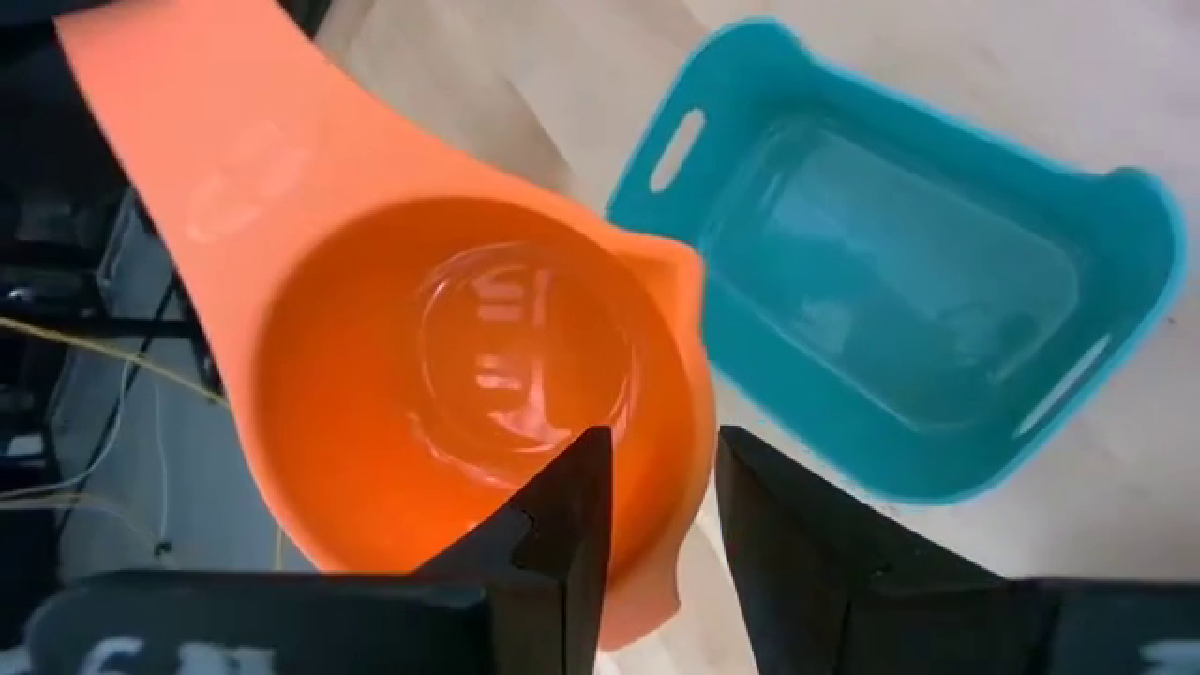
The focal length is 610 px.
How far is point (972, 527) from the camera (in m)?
0.207
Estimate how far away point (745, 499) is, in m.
0.088
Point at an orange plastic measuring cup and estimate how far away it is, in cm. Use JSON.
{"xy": [443, 319], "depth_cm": 12.2}
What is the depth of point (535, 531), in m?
0.067
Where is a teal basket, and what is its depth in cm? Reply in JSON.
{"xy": [944, 272], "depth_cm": 21.2}
